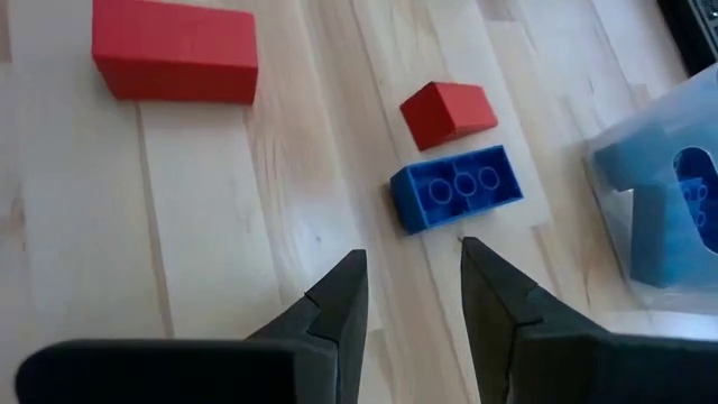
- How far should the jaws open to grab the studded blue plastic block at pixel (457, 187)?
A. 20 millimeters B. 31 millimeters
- B
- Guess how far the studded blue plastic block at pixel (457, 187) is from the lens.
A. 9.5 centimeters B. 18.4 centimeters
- B
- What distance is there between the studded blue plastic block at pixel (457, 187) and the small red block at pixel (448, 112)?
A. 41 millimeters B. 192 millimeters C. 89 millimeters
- A
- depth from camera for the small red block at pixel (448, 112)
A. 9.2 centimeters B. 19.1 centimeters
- B
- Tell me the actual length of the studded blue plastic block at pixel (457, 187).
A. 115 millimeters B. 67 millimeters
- B
